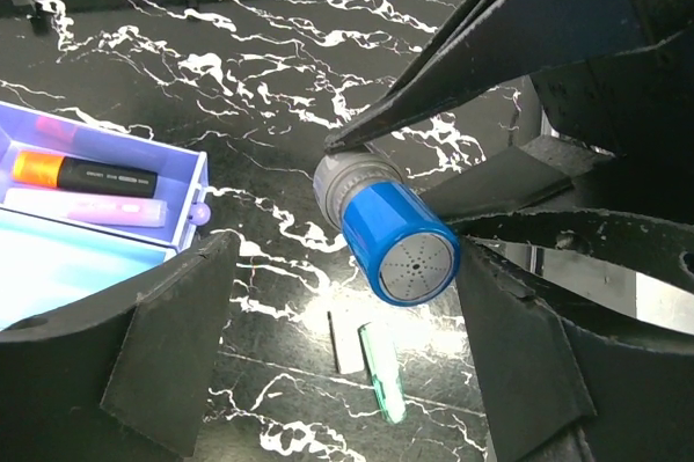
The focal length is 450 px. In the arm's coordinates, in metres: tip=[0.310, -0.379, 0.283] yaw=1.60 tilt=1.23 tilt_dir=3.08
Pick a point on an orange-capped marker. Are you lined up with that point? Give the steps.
Orange-capped marker: at (82, 175)
Where the gripper would land, going straight down: (344, 246)
Error right in the image ≈ -0.161 m
Error up in the image ≈ 0.101 m
Image right, in the arm's axes = (cos(yaw), sin(yaw)) = (cos(1.60), sin(1.60)) = (-0.029, 1.000)
Image up, in the arm's axes = (-sin(yaw), cos(yaw)) = (-1.000, -0.029)
Move = error right × image right + error up × image up = -0.161 × (-0.029, 1.000) + 0.101 × (-1.000, -0.029) = (-0.096, -0.164) m
Goal = tip + move = (0.310, -0.379) + (-0.096, -0.164) = (0.214, -0.543) m
Distance to move = √((-0.096)² + (-0.164)²) = 0.190 m
Lined up (within 0.02 m)? 0.190 ≥ 0.02, so no
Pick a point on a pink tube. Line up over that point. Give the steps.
Pink tube: at (94, 211)
Where the gripper would land, going straight down: (344, 246)
Error right in the image ≈ -0.147 m
Error up in the image ≈ 0.071 m
Image right, in the arm's axes = (cos(yaw), sin(yaw)) = (cos(1.60), sin(1.60)) = (-0.029, 1.000)
Image up, in the arm's axes = (-sin(yaw), cos(yaw)) = (-1.000, -0.029)
Move = error right × image right + error up × image up = -0.147 × (-0.029, 1.000) + 0.071 × (-1.000, -0.029) = (-0.067, -0.149) m
Goal = tip + move = (0.310, -0.379) + (-0.067, -0.149) = (0.243, -0.528) m
Distance to move = √((-0.067)² + (-0.149)²) = 0.163 m
Lined up before moving (within 0.02 m)? 0.163 ≥ 0.02, so no
